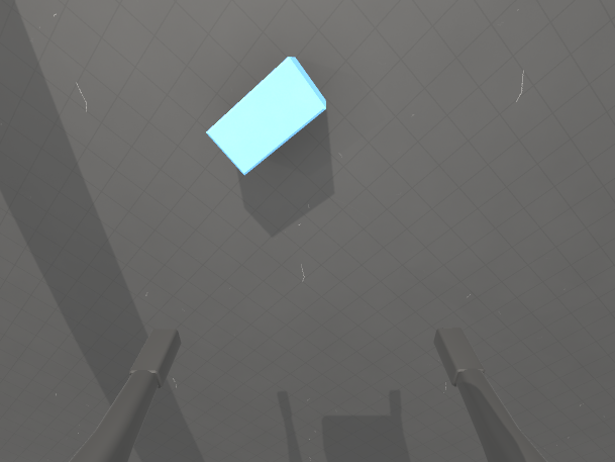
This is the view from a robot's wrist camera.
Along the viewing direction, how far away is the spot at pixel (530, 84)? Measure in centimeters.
20.0 cm
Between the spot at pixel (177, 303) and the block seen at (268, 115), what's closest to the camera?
the block seen at (268, 115)
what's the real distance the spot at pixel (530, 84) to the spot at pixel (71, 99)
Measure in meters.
0.298 m
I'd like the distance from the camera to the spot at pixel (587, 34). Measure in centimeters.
18.6 cm
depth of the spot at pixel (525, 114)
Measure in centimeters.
20.8 cm
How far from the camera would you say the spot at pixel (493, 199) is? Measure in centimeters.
23.6 cm
